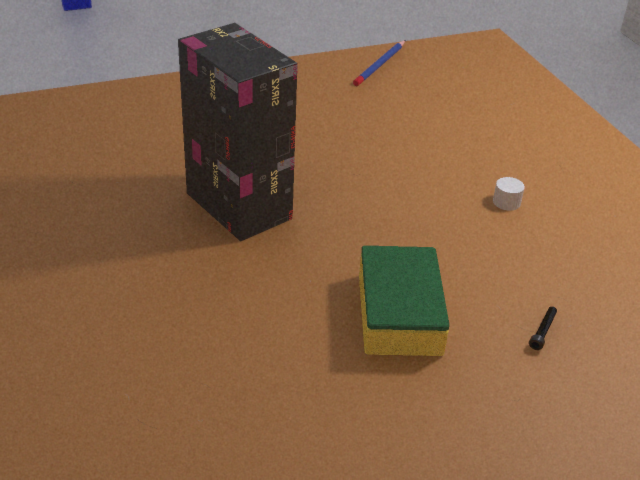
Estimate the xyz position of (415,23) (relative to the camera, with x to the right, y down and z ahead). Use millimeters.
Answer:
(294, -666, 2783)

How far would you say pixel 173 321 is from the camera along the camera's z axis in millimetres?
764

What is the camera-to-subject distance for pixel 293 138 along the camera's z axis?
0.824m

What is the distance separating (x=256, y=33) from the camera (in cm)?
268.1

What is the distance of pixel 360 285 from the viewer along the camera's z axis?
0.799m

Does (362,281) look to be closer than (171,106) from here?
Yes

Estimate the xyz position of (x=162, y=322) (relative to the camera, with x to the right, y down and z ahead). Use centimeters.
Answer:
(-13.3, 7.0, 76.3)

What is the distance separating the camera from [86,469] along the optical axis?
25.31 inches

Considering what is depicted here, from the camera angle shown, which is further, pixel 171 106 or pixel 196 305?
pixel 171 106

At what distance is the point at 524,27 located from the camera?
279.6 centimetres

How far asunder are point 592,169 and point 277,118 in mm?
378

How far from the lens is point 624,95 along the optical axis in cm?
248.4

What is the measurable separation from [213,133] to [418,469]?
34.9 cm

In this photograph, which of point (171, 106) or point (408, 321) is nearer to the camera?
point (408, 321)

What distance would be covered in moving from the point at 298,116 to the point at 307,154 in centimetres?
7.9

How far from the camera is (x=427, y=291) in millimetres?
755

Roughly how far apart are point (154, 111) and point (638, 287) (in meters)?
0.555
